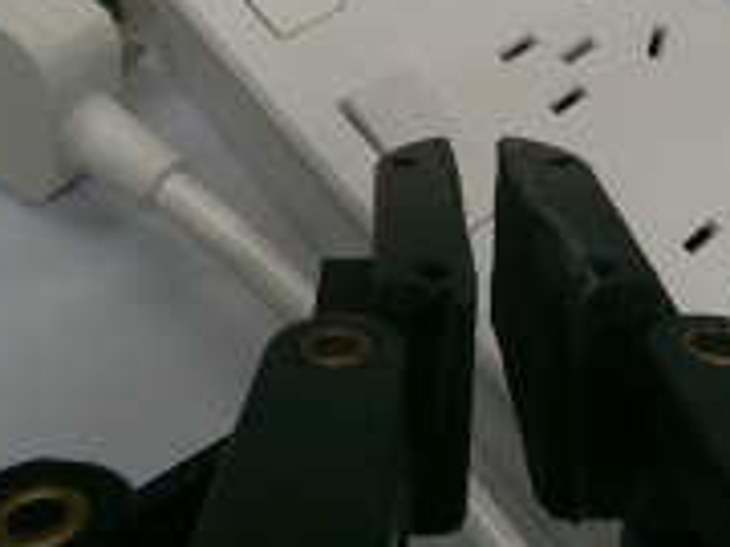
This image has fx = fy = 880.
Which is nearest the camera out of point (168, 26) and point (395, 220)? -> point (395, 220)
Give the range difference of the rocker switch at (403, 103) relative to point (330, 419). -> ~7.1 cm
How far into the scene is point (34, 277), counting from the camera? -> ~14.6 cm
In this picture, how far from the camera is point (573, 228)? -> ~8.5 cm
